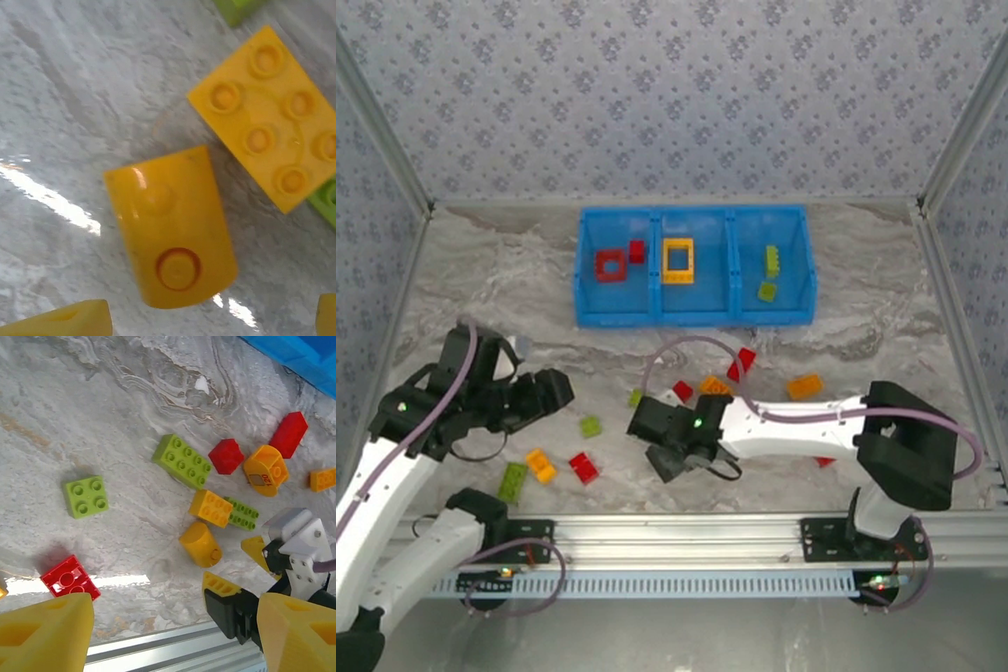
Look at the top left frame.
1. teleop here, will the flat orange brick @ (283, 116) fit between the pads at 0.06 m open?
yes
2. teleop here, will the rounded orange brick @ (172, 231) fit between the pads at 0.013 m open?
no
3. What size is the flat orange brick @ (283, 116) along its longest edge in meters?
0.05 m
